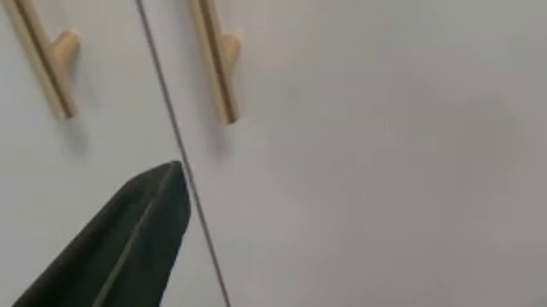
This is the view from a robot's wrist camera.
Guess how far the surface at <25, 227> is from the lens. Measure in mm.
370 millimetres from the camera.
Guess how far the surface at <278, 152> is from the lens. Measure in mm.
300 millimetres from the camera.
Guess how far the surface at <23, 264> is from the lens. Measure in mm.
396 millimetres from the camera.
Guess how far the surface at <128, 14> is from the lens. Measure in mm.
265 millimetres from the camera.
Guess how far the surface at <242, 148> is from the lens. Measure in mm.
303 millimetres from the camera.
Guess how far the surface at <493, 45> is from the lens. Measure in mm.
243 millimetres from the camera.
